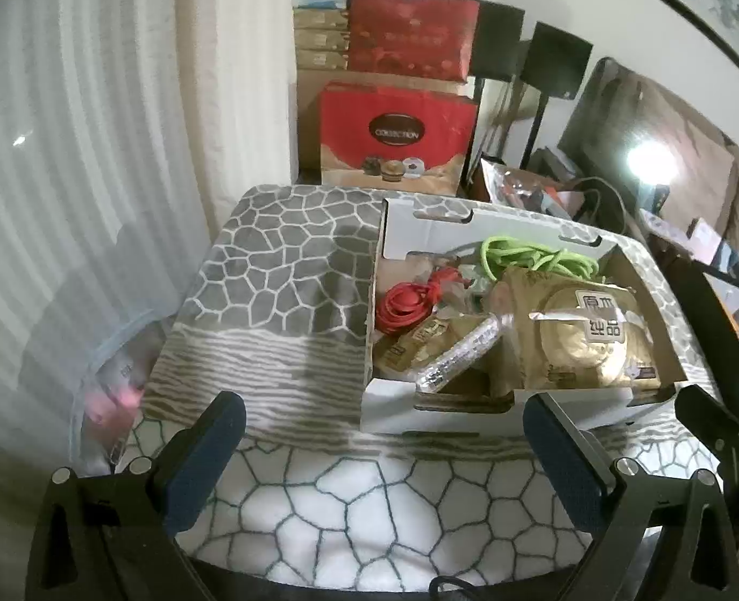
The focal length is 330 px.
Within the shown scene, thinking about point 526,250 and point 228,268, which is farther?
point 228,268

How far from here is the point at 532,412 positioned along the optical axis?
0.097m

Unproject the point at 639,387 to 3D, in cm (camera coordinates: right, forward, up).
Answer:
(18.8, 16.9, -6.1)

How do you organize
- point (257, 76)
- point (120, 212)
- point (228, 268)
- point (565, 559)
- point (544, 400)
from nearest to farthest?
1. point (544, 400)
2. point (565, 559)
3. point (228, 268)
4. point (120, 212)
5. point (257, 76)

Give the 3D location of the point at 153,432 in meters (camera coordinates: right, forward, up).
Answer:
(-0.158, 0.189, -0.095)

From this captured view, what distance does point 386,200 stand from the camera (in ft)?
0.908

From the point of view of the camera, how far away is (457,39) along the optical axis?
1.781ft

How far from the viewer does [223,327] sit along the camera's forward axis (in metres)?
0.258

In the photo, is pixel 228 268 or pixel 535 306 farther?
pixel 228 268

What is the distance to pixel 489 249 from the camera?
0.879ft

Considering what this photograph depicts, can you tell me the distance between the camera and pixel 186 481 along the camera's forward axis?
0.065 metres

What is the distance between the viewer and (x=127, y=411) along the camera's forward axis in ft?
1.482

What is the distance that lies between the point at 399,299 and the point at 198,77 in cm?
34.8

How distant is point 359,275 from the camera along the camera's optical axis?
305 mm

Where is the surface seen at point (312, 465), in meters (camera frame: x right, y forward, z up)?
(-0.037, 0.191, -0.105)

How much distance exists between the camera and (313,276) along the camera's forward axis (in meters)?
0.300

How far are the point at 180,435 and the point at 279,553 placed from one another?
0.133 metres

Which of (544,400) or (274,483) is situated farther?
(274,483)

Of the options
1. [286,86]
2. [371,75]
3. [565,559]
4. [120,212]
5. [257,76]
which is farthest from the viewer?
[371,75]

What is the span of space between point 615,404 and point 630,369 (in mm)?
29

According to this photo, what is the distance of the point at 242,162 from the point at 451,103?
441 millimetres

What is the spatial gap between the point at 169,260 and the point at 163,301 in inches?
3.01

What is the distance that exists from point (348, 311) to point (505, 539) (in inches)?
8.33
